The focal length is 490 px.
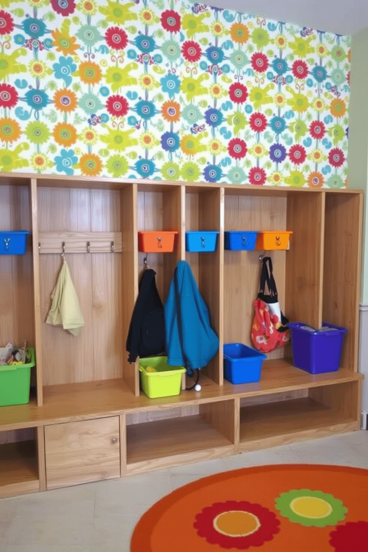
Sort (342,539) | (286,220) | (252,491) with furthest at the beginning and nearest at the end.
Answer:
(286,220)
(252,491)
(342,539)

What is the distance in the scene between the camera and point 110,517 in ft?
7.34

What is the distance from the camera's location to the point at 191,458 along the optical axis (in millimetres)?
2748

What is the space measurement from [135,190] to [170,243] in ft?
1.20

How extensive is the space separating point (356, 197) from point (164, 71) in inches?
57.9

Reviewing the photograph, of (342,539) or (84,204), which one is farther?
(84,204)

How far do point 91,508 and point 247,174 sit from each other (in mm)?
2194

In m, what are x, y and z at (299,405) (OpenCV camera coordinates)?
(0.83, 0.93, 3.50)

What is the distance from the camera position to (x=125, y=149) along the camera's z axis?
9.61 ft

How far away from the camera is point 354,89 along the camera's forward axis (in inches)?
133

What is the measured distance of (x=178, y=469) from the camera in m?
2.68

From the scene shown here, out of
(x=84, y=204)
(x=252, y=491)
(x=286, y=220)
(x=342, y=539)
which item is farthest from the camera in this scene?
(x=286, y=220)

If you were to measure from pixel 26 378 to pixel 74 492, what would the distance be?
2.06 ft

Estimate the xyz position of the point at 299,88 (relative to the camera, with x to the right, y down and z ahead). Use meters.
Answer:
(0.80, -1.28, 3.33)

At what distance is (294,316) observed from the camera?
11.4ft

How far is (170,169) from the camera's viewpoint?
3.04 metres

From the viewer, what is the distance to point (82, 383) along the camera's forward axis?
2.98m

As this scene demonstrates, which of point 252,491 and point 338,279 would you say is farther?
point 338,279

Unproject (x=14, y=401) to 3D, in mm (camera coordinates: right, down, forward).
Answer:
(-905, 667, 2588)

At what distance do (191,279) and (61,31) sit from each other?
5.22 feet

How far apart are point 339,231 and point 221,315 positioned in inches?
43.6

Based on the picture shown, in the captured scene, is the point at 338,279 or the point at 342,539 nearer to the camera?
the point at 342,539

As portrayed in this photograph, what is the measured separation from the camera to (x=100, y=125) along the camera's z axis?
2.86m
